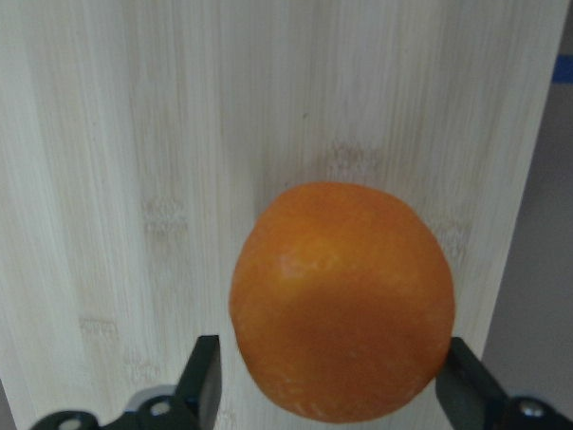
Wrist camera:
Operator: i need the depth for the spot at <43, 261>
I need it in meters. Roughly is fine. Answer in a sentence.
Robot: The z-distance from the camera to the spot at <43, 261> is 0.20 m.
Operator: Depth estimate for the spot at <391, 383>, please. I need it in meters. Roughly is fine. Answer in a sentence.
Robot: The spot at <391, 383> sits 0.12 m from the camera.
Operator: What is the distance between the spot at <175, 64> and the spot at <149, 185>, measured point to point (meters)? Roughly is fine. Answer in a sentence.
Robot: The straight-line distance between the spot at <175, 64> and the spot at <149, 185> is 0.05 m.
